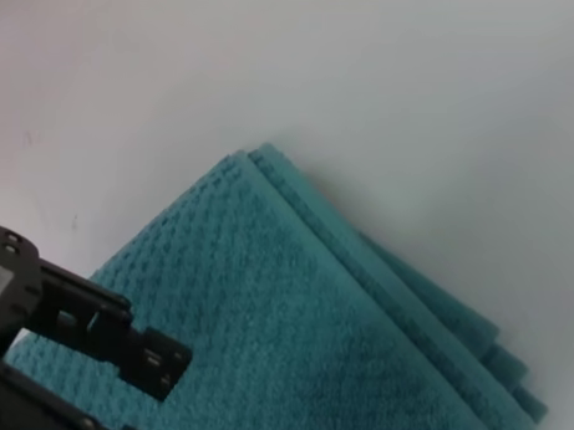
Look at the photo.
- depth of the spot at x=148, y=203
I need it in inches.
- 13.2 inches
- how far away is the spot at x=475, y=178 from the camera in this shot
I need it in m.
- 0.325 metres
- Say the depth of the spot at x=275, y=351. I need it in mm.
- 306 millimetres
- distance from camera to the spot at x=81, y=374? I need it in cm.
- 31.3 centimetres
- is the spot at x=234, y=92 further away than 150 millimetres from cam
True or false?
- True
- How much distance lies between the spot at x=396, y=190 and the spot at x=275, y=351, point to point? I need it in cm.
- 8.5 centimetres
